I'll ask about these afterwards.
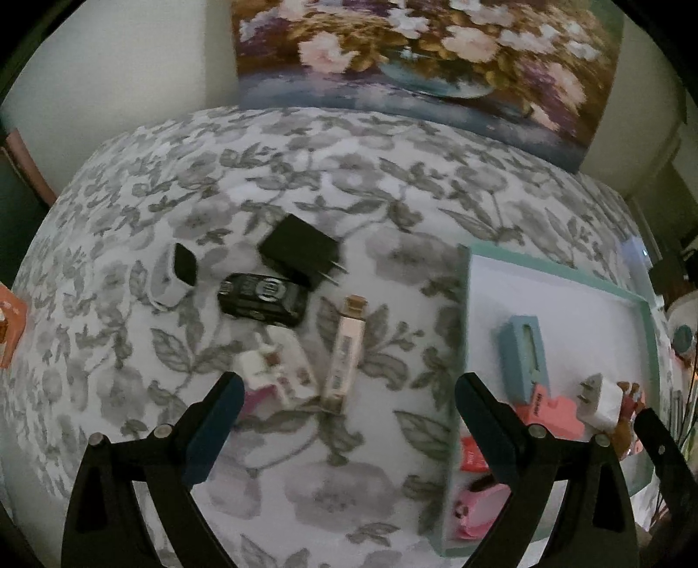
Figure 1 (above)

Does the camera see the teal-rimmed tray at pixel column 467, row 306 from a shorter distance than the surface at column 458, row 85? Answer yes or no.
Yes.
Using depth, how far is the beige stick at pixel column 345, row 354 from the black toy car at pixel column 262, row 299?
Roughly 6.6cm.
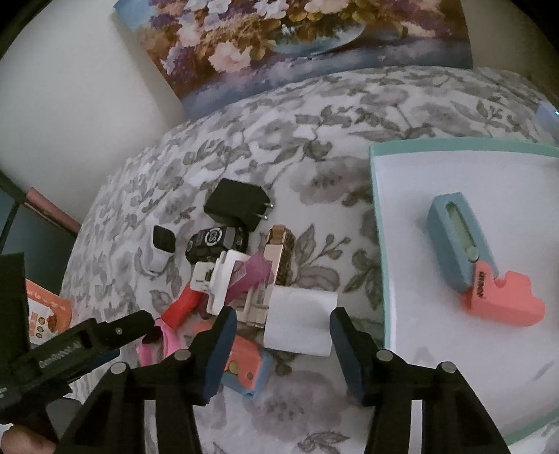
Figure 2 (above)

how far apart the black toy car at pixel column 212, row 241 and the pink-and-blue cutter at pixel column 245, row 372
Roughly 11.1cm.
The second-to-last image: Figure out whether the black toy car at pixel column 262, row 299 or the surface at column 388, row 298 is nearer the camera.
The black toy car at pixel column 262, row 299.
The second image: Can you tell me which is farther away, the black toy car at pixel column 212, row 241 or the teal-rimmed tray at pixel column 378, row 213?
The black toy car.
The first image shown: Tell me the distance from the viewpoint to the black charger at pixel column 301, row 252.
Roughly 19.1cm.
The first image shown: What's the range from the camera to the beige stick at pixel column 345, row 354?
Roughly 16.7cm.
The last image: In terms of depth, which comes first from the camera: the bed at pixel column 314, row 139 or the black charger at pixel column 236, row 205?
The black charger.
